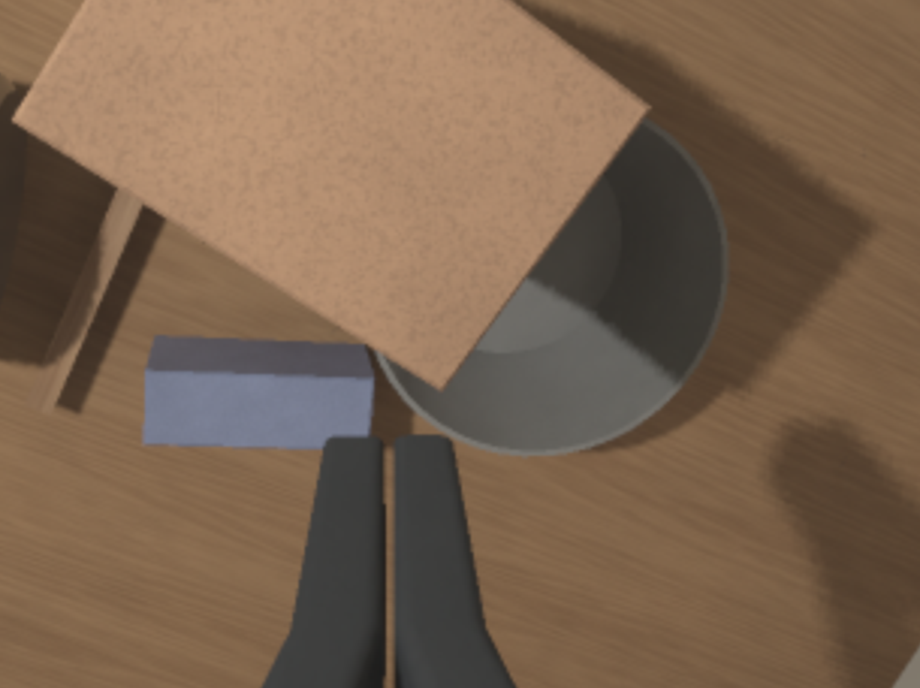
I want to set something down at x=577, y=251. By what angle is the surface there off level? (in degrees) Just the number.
0

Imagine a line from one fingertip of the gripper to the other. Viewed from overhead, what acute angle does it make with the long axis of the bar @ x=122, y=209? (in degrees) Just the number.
63

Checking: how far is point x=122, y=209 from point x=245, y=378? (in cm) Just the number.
6.6

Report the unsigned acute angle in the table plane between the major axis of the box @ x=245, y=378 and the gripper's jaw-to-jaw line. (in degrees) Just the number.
5

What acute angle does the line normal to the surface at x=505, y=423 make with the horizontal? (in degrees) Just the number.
15

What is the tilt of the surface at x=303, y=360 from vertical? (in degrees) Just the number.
0

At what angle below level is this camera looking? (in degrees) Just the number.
69

